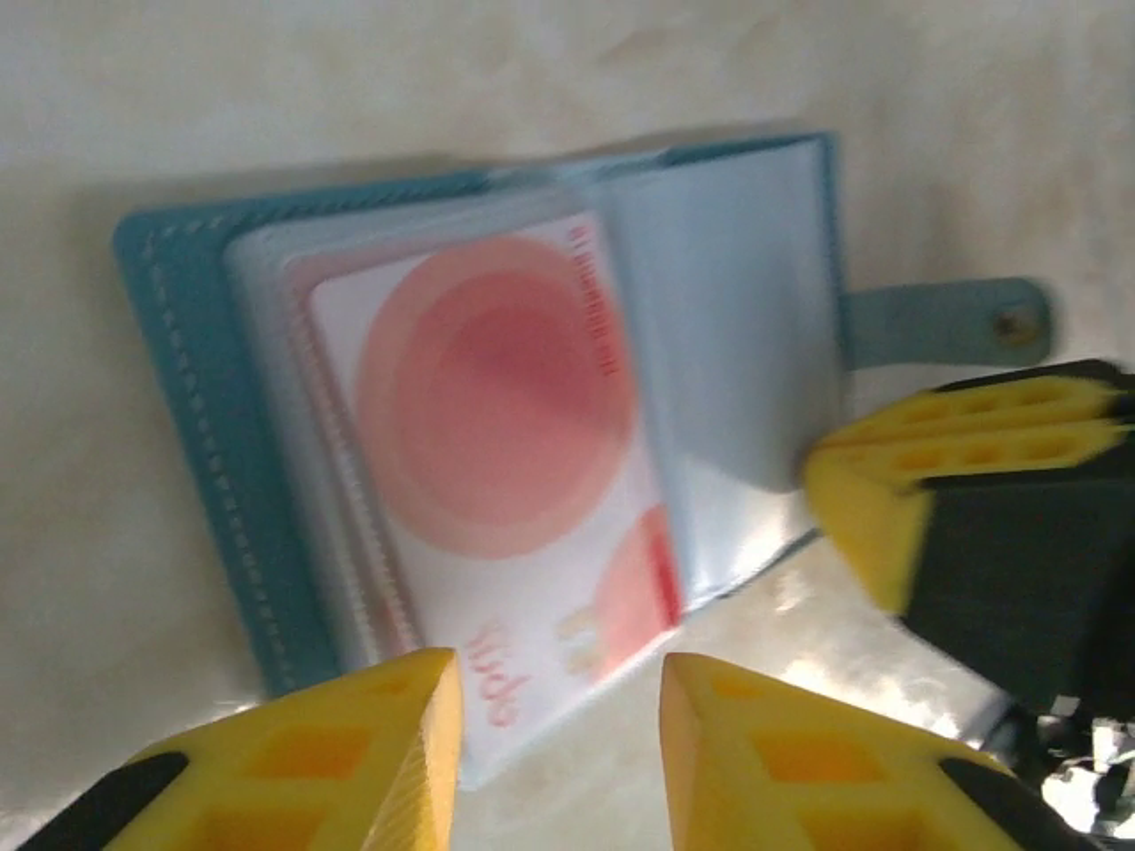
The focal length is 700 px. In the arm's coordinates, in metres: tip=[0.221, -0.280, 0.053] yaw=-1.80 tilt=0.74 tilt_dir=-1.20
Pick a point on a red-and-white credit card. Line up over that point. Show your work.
Red-and-white credit card: pixel (497, 444)
Going straight down, the gripper lands at: (449, 621)
Error right in the image ≈ 0.008 m
Error up in the image ≈ 0.031 m
Image right, in the arm's axes = (cos(yaw), sin(yaw)) = (cos(-1.80), sin(-1.80)) = (-0.227, -0.974)
Image up, in the arm's axes = (-sin(yaw), cos(yaw)) = (0.974, -0.227)
Move = error right × image right + error up × image up = 0.008 × (-0.227, -0.974) + 0.031 × (0.974, -0.227) = (0.028, -0.015) m
New position = tip + move = (0.221, -0.280) + (0.028, -0.015) = (0.249, -0.295) m
Distance to move = √(0.028² + (-0.015)²) = 0.032 m
Already lined up (within 0.02 m)? 0.032 ≥ 0.02, so no
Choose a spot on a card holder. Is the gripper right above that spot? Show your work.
Card holder: pixel (187, 408)
Going straight down, the gripper lands at: (449, 621)
Error right in the image ≈ -0.039 m
Error up in the image ≈ 0.037 m
Image right, in the arm's axes = (cos(yaw), sin(yaw)) = (cos(-1.80), sin(-1.80)) = (-0.227, -0.974)
Image up, in the arm's axes = (-sin(yaw), cos(yaw)) = (0.974, -0.227)
Move = error right × image right + error up × image up = -0.039 × (-0.227, -0.974) + 0.037 × (0.974, -0.227) = (0.045, 0.030) m
New position = tip + move = (0.221, -0.280) + (0.045, 0.030) = (0.266, -0.250) m
Distance to move = √(0.045² + 0.030²) = 0.054 m
Lined up (within 0.02 m)? 0.054 ≥ 0.02, so no
